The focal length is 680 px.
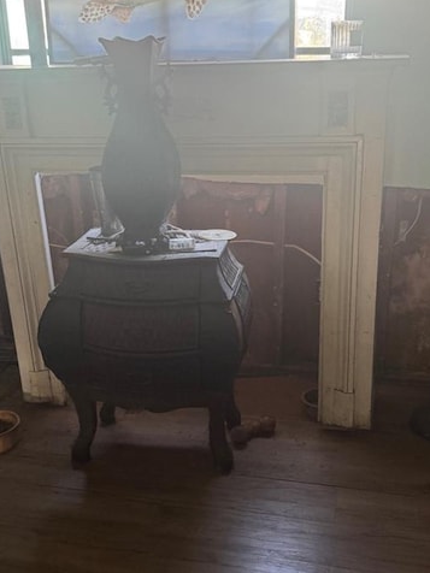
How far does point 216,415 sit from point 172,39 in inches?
53.3

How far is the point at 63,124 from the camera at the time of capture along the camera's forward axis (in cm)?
246

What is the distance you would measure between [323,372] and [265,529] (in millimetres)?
708

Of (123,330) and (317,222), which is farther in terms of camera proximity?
(317,222)

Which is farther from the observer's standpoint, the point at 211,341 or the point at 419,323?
the point at 419,323

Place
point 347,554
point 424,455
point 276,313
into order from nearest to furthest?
1. point 347,554
2. point 424,455
3. point 276,313

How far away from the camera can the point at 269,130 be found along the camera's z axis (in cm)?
233

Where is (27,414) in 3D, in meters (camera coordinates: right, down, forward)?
(-0.75, 0.52, 2.73)

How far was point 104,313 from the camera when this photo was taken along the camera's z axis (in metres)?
2.17

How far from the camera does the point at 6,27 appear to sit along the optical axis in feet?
9.20

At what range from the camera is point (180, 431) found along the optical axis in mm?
2586

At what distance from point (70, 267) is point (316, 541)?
1147 millimetres

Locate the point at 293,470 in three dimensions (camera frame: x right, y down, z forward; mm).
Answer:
(270, 634, 2308)

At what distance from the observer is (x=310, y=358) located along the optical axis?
2902mm

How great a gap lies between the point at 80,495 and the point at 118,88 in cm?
130

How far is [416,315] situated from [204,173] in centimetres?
103

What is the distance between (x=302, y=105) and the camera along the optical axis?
228 centimetres

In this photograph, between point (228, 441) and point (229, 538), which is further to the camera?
point (228, 441)

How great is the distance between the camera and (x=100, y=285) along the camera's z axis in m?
2.18

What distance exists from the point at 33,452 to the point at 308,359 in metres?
1.19

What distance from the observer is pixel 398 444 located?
7.96 ft

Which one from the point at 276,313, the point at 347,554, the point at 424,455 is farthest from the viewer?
the point at 276,313

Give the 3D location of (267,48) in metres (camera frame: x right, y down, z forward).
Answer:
(0.19, -0.83, 2.45)
